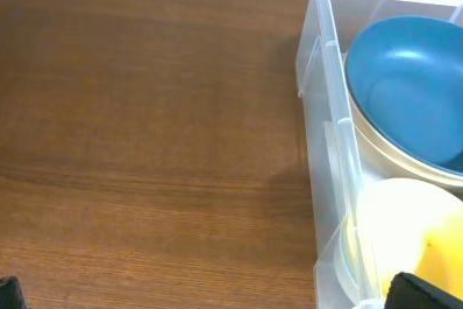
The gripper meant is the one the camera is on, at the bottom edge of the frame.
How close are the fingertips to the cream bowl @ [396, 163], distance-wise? 30.3cm from the fingertips.
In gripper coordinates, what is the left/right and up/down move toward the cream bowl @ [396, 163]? Shift 16.9cm right and 8.0cm down.
